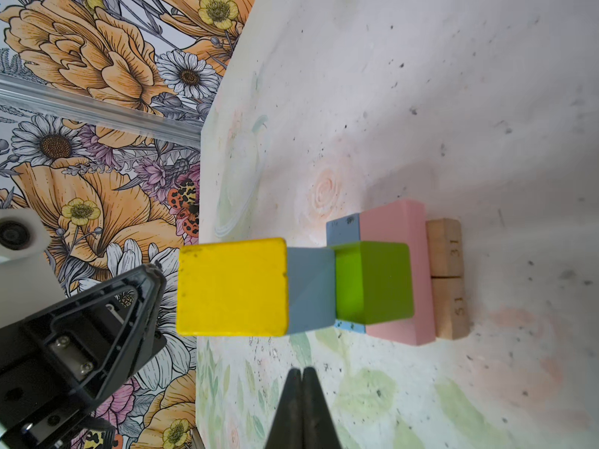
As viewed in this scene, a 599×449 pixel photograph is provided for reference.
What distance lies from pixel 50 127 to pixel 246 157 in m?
0.526

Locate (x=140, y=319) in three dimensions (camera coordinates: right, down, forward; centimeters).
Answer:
(-9.8, 5.5, 15.5)

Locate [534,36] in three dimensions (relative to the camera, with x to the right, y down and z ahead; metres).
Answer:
(0.093, -0.070, 0.104)

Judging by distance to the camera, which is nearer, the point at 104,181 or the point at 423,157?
the point at 423,157

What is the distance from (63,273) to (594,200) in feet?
2.513

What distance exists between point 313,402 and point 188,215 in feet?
2.318

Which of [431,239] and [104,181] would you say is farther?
[104,181]

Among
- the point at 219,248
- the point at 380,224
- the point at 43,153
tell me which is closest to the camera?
the point at 219,248

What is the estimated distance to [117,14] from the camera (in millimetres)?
428

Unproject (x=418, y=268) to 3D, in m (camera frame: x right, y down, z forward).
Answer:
(0.053, 0.019, 0.111)

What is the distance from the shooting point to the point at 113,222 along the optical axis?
60.8 cm

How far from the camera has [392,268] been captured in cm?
10.1

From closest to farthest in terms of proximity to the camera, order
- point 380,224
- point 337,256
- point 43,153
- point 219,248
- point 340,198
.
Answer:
point 219,248 < point 337,256 < point 380,224 < point 340,198 < point 43,153

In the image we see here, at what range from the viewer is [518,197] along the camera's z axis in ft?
0.335

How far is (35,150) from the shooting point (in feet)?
1.841

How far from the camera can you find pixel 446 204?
12.6 cm

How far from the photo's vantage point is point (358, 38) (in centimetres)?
19.2

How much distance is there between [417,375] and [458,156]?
10.7 cm

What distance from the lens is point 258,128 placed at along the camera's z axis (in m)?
0.349

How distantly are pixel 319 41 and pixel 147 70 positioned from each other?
1.523ft

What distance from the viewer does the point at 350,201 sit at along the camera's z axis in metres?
0.186

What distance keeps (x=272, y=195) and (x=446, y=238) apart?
0.215 metres

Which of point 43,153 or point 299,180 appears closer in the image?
point 299,180
